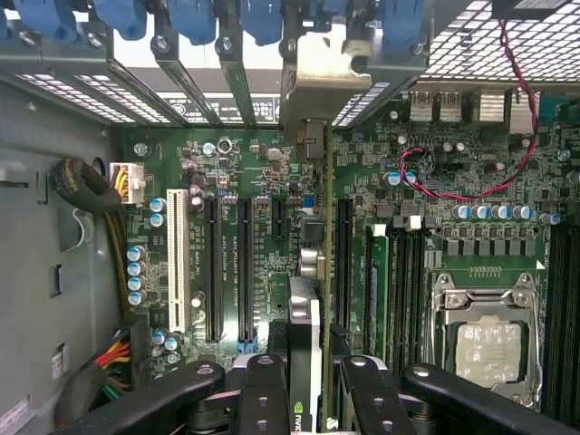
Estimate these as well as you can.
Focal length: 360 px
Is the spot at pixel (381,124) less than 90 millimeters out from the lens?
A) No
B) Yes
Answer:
A
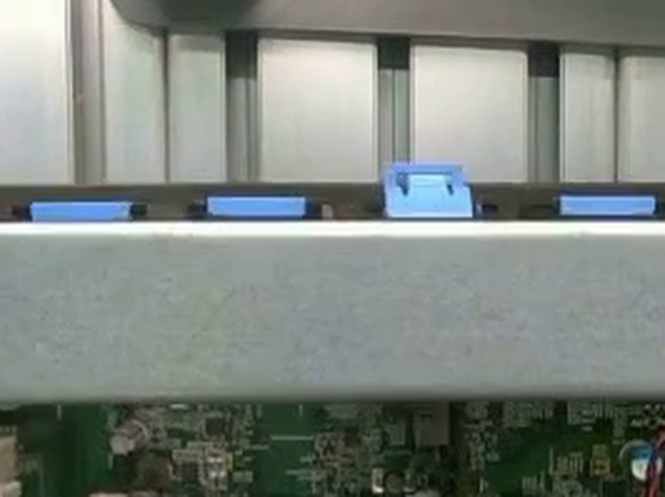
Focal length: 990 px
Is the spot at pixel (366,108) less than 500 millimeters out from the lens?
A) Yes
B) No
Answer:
A
